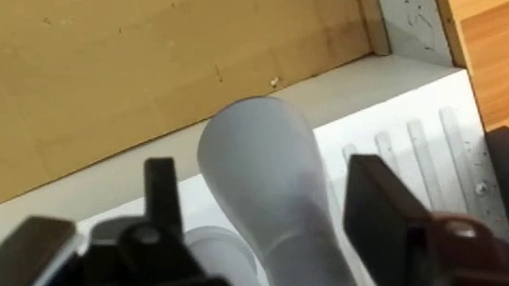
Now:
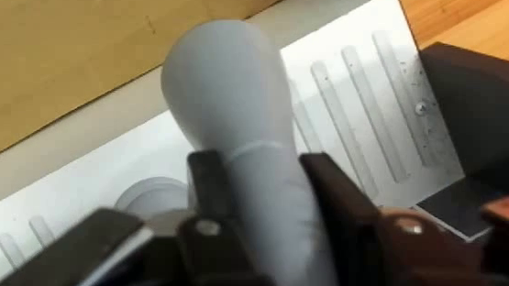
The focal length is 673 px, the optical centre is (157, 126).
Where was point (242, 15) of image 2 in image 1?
[308, 73]
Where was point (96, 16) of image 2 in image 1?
[168, 59]
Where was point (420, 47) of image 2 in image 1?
[487, 129]
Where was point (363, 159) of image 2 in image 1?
hidden
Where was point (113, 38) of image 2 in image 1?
[181, 81]
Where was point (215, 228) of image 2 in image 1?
on the gripper
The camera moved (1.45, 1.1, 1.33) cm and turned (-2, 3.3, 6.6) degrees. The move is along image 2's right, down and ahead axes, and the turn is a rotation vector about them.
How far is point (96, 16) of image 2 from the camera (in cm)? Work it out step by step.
Same point in image 1: (168, 59)
Lens distortion: small
Without the rotation = (168, 59) rotated by (2, -3.3, -6.6) degrees = (120, 37)
Shift in x = 120 − 96 = 24 px
Pixels from centre = 120 − 157 = -37 px
Depth = (focal length × move right − pixels from centre × move ahead) / shift = (673 × 1.45 − (-37) × 1.33) / 24 = (975.85 − (-49.21)) / 24 = 1025.06 / 24 = 42.7 cm
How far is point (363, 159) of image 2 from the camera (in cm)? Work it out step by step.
Same point in image 1: hidden, so can't triangulate
Depth ≈ 37.3 cm
